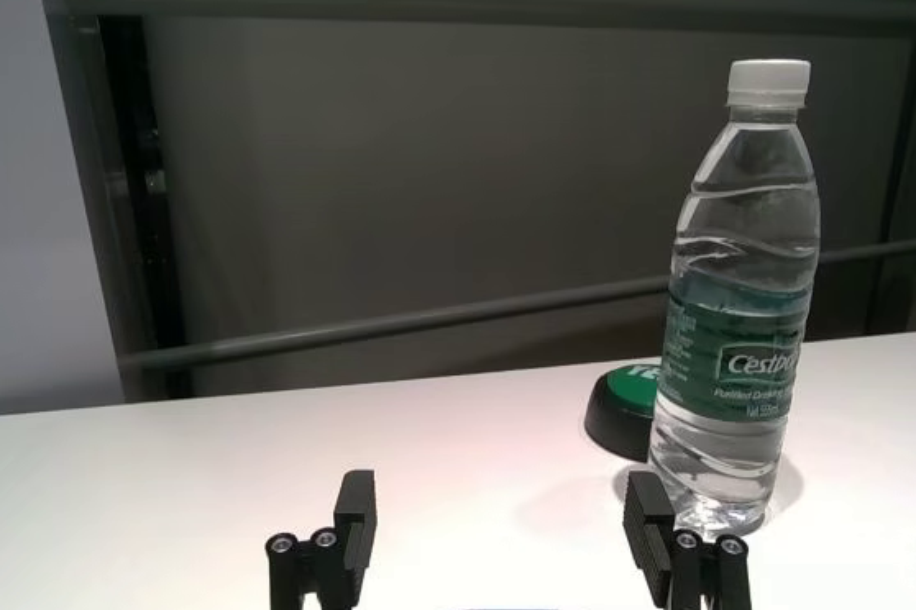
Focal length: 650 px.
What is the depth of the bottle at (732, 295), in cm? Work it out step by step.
True size ≈ 5.8 cm
Endpoints: (670, 285), (806, 308)
Size in the image = √((806 - 670)² + (308 - 285)²) = 138 px
Distance = focal length × true size / size in the image = 650 × 5.8 / 138 = 27.3 cm
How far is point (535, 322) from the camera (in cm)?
103.9
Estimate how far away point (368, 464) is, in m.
0.377
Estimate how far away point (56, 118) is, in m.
0.400
